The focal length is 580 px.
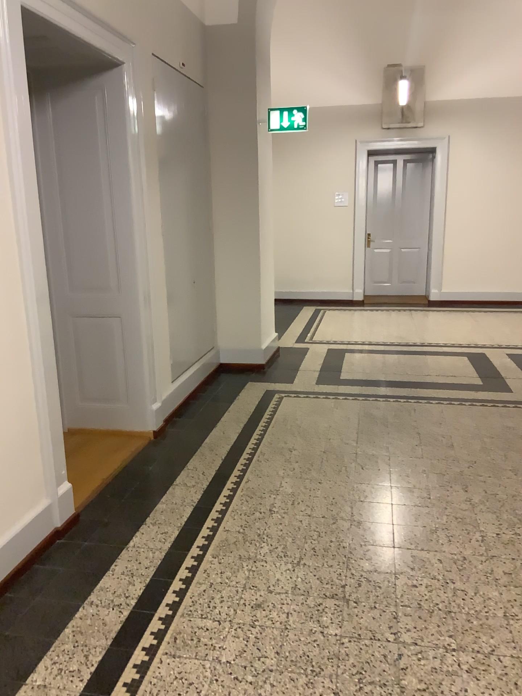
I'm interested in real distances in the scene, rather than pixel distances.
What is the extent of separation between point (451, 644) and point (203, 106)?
14.1 feet

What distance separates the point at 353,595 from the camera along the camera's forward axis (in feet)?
7.46

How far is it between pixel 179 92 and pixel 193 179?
68 cm

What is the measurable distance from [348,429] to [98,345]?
5.85ft

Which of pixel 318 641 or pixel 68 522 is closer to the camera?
pixel 318 641

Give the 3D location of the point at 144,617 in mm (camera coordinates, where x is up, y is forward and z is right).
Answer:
(-1031, 2160, -431)

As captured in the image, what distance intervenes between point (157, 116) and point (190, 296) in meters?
1.49

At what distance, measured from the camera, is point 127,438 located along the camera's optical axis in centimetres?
385

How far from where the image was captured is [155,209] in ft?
12.3

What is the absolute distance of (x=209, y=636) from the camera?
2.06 meters

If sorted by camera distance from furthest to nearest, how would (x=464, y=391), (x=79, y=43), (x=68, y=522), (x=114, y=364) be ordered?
(x=464, y=391) > (x=114, y=364) > (x=79, y=43) > (x=68, y=522)

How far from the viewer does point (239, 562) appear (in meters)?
2.49

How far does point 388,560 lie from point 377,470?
2.90 feet

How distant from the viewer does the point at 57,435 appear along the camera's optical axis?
2736mm

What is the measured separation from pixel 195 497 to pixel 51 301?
5.54ft

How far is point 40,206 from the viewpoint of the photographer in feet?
12.2

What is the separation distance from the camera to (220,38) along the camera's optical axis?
186 inches

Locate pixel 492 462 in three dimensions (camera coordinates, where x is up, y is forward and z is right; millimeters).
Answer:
(-716, 3410, 1365)

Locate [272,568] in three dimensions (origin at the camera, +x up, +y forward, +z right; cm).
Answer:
(-96, 245, 5)

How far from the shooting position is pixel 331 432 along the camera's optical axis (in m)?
3.94

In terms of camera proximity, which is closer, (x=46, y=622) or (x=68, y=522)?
(x=46, y=622)

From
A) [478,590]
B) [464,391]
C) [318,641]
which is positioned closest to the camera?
[318,641]

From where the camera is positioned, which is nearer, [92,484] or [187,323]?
[92,484]
